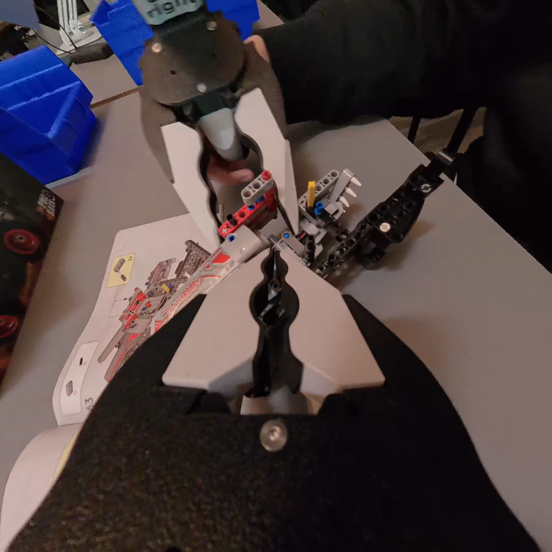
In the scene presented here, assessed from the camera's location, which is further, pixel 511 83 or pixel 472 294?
pixel 511 83

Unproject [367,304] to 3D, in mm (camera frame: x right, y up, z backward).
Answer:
(68, -21, -171)

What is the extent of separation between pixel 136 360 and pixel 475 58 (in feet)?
1.204

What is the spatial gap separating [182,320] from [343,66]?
0.291 m

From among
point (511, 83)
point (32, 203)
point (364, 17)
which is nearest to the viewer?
point (511, 83)

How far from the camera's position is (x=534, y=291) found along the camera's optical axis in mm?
153

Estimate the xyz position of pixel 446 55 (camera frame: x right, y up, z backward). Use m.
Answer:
(0.167, 0.217, -0.228)

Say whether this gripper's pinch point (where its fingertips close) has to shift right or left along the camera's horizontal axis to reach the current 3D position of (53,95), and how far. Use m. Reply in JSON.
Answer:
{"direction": "left", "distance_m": 0.398}

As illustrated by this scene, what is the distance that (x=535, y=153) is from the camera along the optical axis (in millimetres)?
175

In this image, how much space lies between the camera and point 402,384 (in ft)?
0.210

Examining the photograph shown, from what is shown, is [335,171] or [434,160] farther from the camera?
[335,171]

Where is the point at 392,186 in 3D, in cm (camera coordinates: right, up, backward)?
(11.1, 8.5, -22.0)

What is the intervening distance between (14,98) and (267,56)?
50.2cm

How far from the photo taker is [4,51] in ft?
6.955

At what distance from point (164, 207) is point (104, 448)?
0.272 metres

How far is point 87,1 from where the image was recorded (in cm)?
189.6

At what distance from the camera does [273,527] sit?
0.126ft

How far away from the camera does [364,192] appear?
224mm

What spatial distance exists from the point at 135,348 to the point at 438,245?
25.2 cm

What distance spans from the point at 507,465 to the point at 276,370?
0.129 meters

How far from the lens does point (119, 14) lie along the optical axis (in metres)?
0.400

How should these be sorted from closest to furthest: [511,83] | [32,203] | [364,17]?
[511,83], [364,17], [32,203]

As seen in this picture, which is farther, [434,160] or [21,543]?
[434,160]

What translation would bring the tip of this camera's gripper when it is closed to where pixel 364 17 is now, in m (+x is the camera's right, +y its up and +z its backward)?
(0.084, 0.230, -0.067)

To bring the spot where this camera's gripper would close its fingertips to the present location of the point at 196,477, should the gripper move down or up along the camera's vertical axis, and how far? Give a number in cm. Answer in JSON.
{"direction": "down", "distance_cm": 5.3}

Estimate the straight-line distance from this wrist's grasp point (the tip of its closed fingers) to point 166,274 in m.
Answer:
0.128

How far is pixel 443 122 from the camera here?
1331 mm
